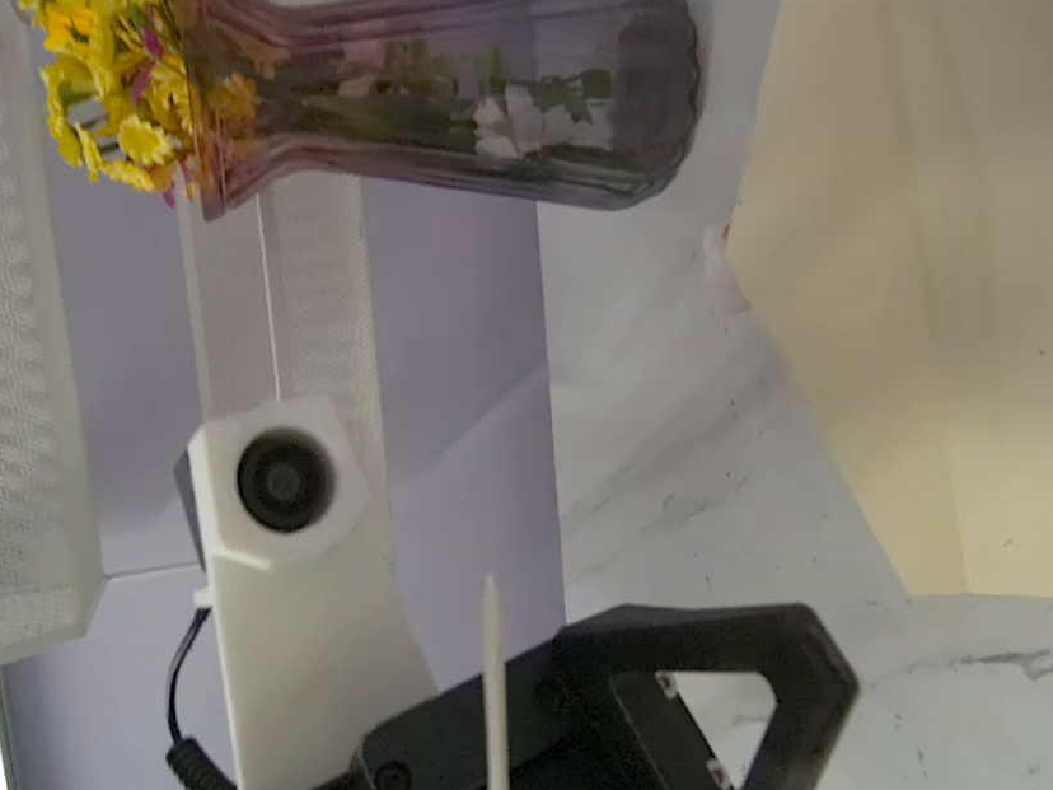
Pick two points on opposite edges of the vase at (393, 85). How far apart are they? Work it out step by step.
True span ≈ 21.4 cm
Edge pixels: (192, 90), (699, 79)
Apparent span = sqrt((699 - 192)^2 + (90 - 79)^2) = 507 px
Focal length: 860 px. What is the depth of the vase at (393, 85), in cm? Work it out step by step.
Distance from the camera = focal length * true span / apparent span = 860 * 21.4 / 507 = 36.3 cm
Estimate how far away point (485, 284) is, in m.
0.62
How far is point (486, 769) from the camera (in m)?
0.18
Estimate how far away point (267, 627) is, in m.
0.19
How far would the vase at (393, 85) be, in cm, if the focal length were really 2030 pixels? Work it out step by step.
Distance from the camera = focal length * true span / apparent span = 2030 * 21.4 / 507 = 85.7 cm
